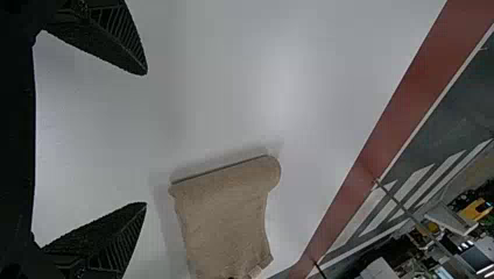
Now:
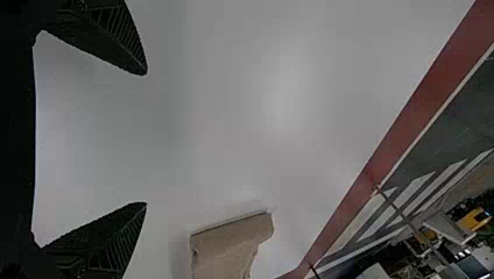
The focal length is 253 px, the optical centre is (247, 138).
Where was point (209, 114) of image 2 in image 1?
[196, 106]
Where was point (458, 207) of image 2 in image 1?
[459, 198]
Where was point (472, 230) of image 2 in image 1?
[474, 221]
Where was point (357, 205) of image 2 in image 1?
[357, 199]
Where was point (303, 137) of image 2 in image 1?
[293, 128]
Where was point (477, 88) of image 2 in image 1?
[472, 79]
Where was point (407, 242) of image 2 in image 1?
[409, 235]
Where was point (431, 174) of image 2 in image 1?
[430, 167]
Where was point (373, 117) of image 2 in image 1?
[362, 106]
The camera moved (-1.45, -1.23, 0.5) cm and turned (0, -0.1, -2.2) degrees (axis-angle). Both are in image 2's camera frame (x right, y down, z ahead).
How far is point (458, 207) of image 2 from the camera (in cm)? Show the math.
Same point in image 1: (459, 198)
Lens distortion: small
Without the rotation = (459, 198) rotated by (0, 0.1, 2.2) degrees = (457, 206)
Parallax in x = 457 − 458 = -1 px, too small to triangulate
Depth by eye ≈ 720.6 cm
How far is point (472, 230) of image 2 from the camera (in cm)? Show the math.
Same point in image 1: (474, 221)
Lens distortion: small
Without the rotation = (474, 221) rotated by (0, 0.1, 2.2) degrees = (471, 230)
Parallax in x = 471 − 472 = -1 px, too small to triangulate
Depth by eye ≈ 629.0 cm
